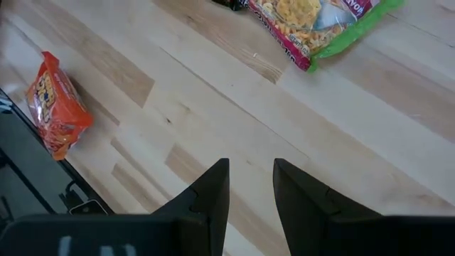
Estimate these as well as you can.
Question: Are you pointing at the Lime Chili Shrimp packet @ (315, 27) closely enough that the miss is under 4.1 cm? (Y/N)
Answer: N

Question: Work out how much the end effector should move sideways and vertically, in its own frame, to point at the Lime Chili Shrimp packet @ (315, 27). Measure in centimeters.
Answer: 6.3 cm to the right, 6.9 cm up

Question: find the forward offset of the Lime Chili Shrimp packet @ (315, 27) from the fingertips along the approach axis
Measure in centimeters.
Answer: approximately 12.3 cm

